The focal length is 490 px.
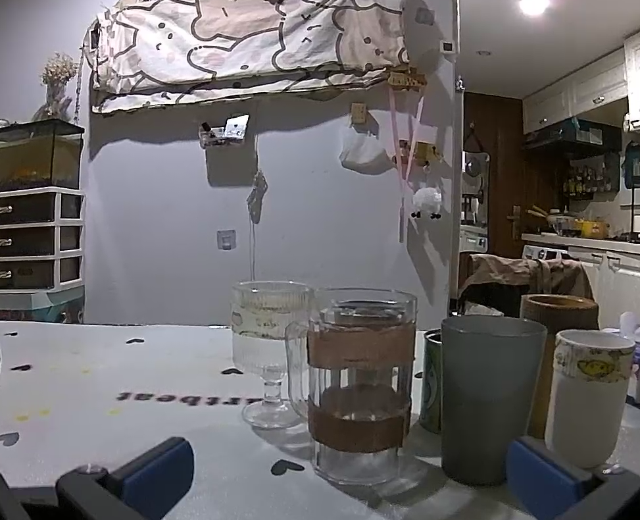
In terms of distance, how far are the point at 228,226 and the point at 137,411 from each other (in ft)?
3.23

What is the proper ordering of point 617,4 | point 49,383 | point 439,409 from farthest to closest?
point 617,4, point 49,383, point 439,409

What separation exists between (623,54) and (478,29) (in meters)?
0.76

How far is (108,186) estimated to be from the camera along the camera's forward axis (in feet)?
4.50

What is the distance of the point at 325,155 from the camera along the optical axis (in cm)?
136.2

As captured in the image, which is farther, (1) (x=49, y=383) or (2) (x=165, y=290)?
(2) (x=165, y=290)

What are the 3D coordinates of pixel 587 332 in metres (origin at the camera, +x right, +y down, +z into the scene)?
(0.203, 0.051, 0.330)

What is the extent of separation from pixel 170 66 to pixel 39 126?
0.41 meters

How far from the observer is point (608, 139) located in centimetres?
266.0

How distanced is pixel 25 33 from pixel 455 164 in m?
1.50

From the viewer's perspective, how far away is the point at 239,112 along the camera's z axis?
53.18 inches

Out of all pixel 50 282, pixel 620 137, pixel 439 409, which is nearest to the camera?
pixel 439 409

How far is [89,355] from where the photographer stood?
2.009ft

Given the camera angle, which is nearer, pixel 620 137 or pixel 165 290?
pixel 165 290

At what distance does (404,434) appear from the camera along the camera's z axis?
0.32m

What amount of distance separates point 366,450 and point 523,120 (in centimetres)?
359.3

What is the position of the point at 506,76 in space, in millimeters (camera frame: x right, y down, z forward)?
(1192, -1240, 2904)

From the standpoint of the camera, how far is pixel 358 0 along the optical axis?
129.8 cm

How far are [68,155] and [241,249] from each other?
595 mm

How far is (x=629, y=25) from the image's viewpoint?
1.75 m

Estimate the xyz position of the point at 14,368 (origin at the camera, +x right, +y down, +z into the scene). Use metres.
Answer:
(-0.397, 0.126, 0.529)

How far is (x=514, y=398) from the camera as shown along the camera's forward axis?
28.7 cm

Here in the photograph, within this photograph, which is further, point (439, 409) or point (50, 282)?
point (50, 282)
